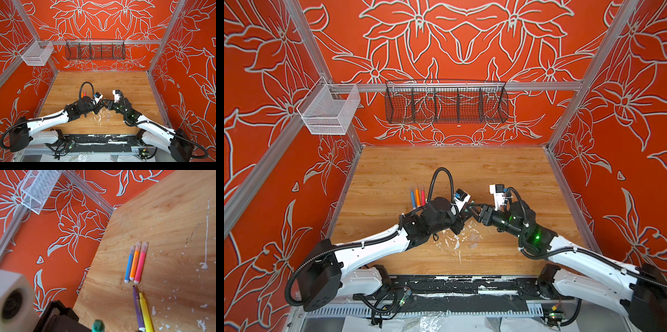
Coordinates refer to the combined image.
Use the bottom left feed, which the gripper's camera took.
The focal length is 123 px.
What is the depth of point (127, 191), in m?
0.67
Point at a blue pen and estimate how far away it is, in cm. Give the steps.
Location: (129, 264)
Opposite edges: (126, 283), (132, 245)
Size in the image = √((132 - 126)² + (283 - 245)²) = 38 px
Real size ≈ 13.8 cm
Distance from the camera = focal length · real size / size in the image = 123 · 13.8 / 38 = 44.7 cm
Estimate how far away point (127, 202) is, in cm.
69.0
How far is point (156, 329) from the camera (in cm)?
27.6
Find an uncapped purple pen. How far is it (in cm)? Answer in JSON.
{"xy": [137, 309], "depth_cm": 32.2}
